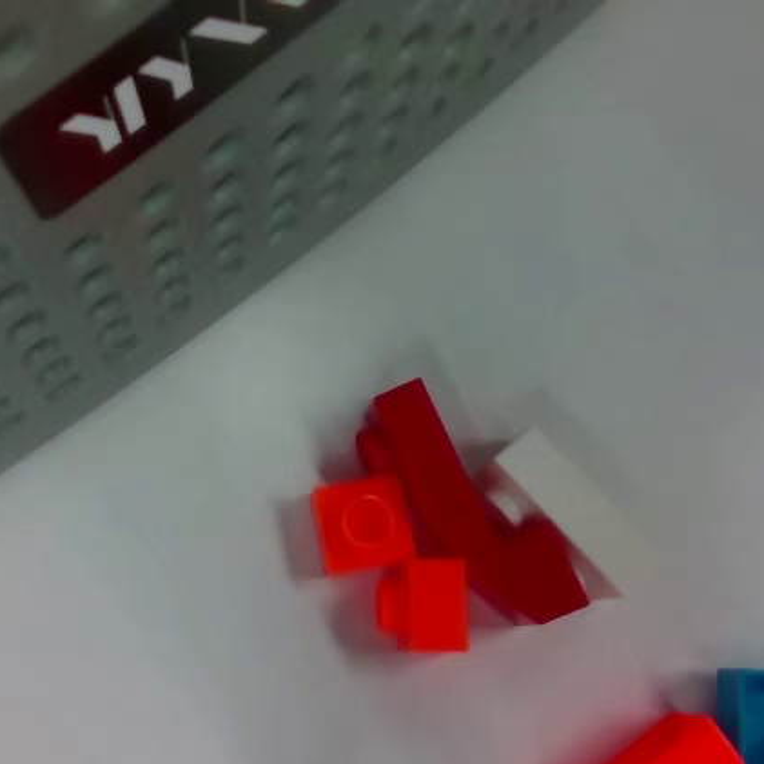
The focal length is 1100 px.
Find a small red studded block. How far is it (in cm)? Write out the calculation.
Location: (423, 590)
Edges: (421, 559), (421, 652)
Size in pixels = 652 − 559 = 93 px
Actual size ≈ 1.5 cm
Distance = focal length × actual size / size in pixels = 1100 × 1.5 / 93 = 17.7 cm
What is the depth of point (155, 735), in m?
0.194
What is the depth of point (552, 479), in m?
0.187
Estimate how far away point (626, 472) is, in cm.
20.1
